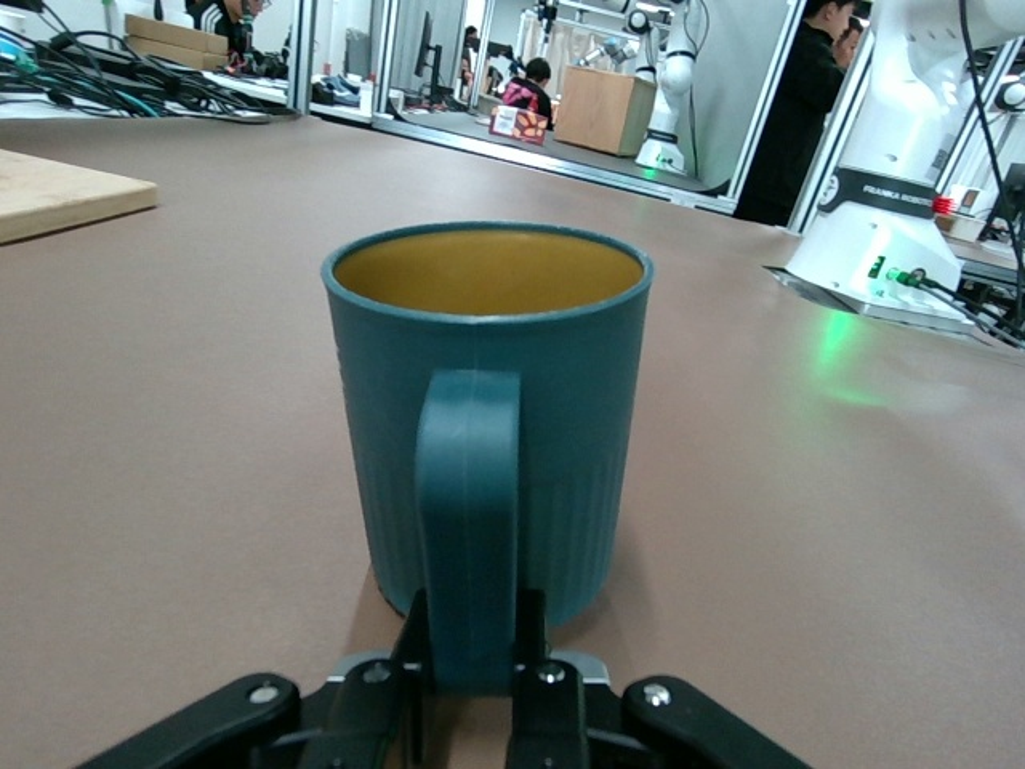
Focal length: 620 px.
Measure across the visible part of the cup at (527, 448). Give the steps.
True span ≈ 6.8 cm
Endpoints: (358, 477), (628, 431)
Span in pixels = sqrt((628 - 358)^2 + (477 - 431)^2) = 274 px
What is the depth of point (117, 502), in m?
0.189
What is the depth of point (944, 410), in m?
0.456
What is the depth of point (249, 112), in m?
1.249
